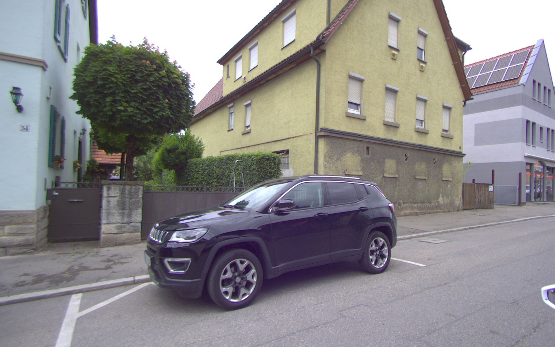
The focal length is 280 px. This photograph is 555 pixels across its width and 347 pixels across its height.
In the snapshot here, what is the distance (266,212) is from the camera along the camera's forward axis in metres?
3.72

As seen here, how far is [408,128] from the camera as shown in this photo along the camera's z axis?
1255 centimetres

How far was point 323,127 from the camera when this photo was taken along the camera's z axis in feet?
32.0

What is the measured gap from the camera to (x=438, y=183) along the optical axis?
1382 cm

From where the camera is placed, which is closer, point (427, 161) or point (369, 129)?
point (369, 129)

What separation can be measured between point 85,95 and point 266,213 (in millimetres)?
5971

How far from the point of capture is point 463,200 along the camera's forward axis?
50.1ft

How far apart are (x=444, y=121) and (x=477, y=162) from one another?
1012 centimetres

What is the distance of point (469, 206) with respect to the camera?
1560 cm

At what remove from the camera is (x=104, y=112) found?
6812 mm

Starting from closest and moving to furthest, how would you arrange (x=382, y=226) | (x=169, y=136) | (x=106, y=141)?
(x=382, y=226)
(x=106, y=141)
(x=169, y=136)

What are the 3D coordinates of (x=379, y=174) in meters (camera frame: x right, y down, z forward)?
(4.04, -0.06, 11.43)

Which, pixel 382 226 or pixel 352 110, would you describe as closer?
pixel 382 226

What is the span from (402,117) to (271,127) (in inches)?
224

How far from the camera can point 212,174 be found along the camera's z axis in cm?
1146

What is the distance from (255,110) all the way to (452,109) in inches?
395

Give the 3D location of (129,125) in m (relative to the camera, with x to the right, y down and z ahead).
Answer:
(-3.96, -1.26, 7.50)

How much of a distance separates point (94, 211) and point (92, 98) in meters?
2.64

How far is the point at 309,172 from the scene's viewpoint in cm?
1021

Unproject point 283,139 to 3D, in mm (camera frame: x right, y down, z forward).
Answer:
(158, -1420, 11566)

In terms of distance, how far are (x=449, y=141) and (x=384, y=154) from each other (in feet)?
17.0

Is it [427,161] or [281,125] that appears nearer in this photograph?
[281,125]

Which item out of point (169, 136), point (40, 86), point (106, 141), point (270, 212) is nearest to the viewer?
point (270, 212)
